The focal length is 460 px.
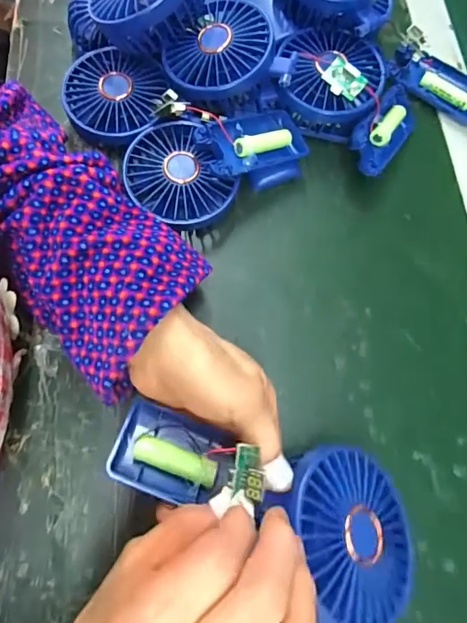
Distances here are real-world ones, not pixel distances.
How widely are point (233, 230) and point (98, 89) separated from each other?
0.158m

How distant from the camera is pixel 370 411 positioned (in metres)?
0.361

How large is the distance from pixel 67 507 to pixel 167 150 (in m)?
0.252

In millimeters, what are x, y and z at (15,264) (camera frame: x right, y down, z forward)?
(-142, -36, 291)

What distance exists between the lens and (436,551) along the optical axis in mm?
357

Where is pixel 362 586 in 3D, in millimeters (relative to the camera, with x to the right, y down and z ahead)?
(65, 132, 287)

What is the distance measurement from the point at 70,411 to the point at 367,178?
0.978 ft

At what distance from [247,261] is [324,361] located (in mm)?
93

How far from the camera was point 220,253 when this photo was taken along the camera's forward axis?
368 millimetres

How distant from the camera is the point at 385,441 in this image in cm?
36.0

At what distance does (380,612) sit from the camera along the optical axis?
0.292 metres

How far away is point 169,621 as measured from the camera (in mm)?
208

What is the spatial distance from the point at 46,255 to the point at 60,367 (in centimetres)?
9.8

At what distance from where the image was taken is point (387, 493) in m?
0.320

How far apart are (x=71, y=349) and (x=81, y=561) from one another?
0.452 feet

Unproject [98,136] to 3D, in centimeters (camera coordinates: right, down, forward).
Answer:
(-10.7, -14.3, 33.4)

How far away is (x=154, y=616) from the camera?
0.684 ft

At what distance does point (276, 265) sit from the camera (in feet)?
1.215
